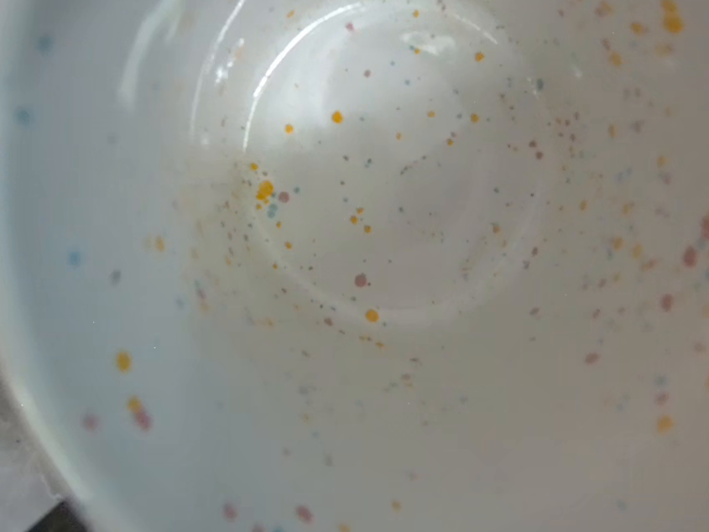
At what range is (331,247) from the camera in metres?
0.133

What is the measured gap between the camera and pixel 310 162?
0.423 feet

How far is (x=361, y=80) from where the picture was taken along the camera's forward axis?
0.125 metres

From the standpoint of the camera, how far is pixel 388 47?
124mm

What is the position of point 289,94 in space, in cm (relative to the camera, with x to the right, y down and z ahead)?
(-1.5, -3.7, 12.6)

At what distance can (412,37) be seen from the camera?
122 mm

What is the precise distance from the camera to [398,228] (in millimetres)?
132

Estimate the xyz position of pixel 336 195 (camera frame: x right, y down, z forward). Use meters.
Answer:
(-0.004, -0.016, 0.130)

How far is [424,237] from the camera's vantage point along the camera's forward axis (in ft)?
0.433

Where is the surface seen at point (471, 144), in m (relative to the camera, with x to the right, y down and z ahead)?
(0.027, -0.027, 0.128)

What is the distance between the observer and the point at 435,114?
127 millimetres

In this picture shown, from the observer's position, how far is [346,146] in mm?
128
